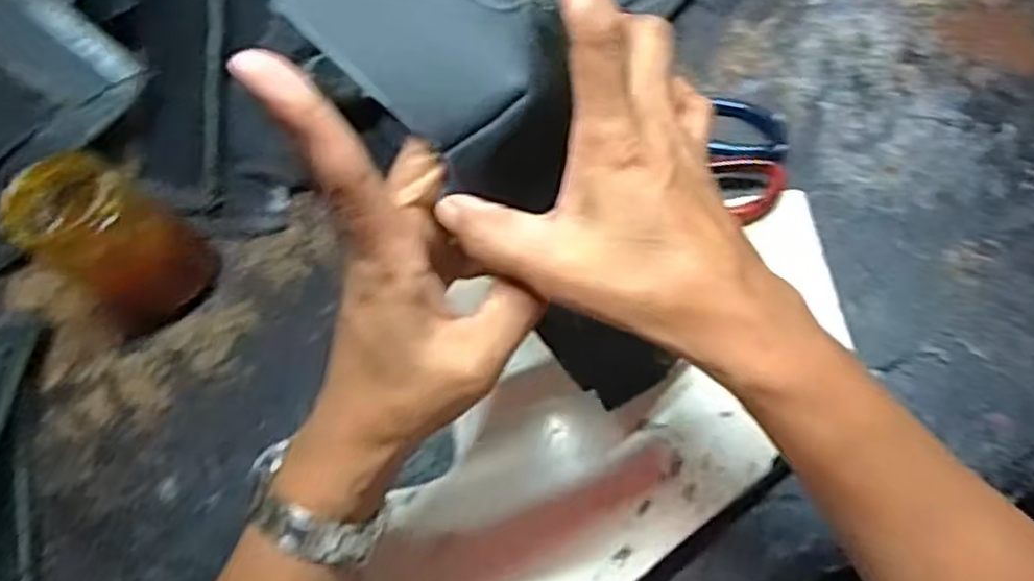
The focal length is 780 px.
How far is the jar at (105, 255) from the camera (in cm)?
44.4
